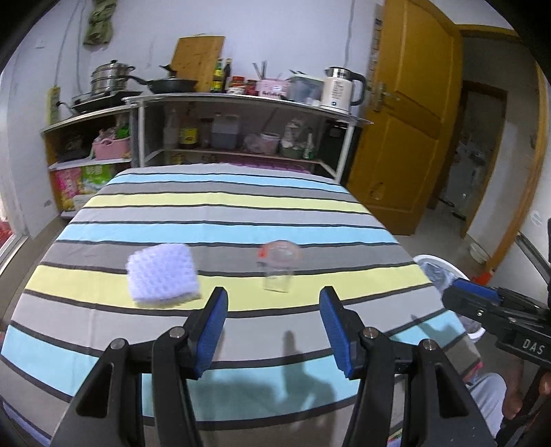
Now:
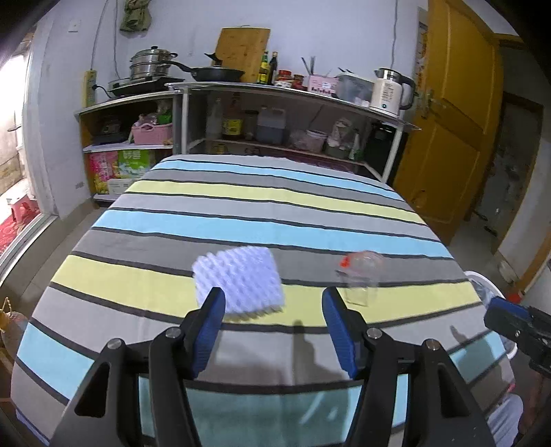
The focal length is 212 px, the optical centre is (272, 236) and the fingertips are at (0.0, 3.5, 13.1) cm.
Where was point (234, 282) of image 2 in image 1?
[152, 273]
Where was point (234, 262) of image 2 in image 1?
[153, 257]
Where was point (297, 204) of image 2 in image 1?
[230, 205]
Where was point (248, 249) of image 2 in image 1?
[165, 246]
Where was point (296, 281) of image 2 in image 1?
[219, 273]
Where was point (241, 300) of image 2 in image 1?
[159, 288]
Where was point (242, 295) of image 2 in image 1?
[160, 284]
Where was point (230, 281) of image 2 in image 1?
[149, 272]
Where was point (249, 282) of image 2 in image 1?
[165, 273]
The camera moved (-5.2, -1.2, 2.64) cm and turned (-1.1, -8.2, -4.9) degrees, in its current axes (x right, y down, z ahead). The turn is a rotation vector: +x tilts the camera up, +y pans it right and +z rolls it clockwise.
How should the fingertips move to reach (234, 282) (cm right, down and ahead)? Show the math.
Same point in image 1: (152, 273)
Lens distortion: too large to triangulate
Depth by eye ≈ 14.1 cm
Right of the camera = (x - centre x) · depth / focal length = (234 - 272) · 14.1 / 212 = -2.5 cm
Down from the camera = (y - centre y) · depth / focal length = (282 - 236) · 14.1 / 212 = 3.1 cm
Offset = (right, down, depth) - fingertips = (-2.5, 3.1, 14.1) - (0.0, 3.5, 13.1) = (-2.5, -0.4, 1.0) cm
Would closing now pinch that exact spot? maybe
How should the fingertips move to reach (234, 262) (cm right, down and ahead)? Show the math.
Same point in image 1: (153, 257)
Lens distortion: too large to triangulate
Depth by eye ≈ 14.7 cm
Right of the camera = (x - centre x) · depth / focal length = (234 - 272) · 14.7 / 212 = -2.6 cm
Down from the camera = (y - centre y) · depth / focal length = (262 - 236) · 14.7 / 212 = 1.8 cm
Offset = (right, down, depth) - fingertips = (-2.6, 1.8, 14.7) - (0.0, 3.5, 13.1) = (-2.6, -1.7, 1.6) cm
Would closing now pinch that exact spot? no
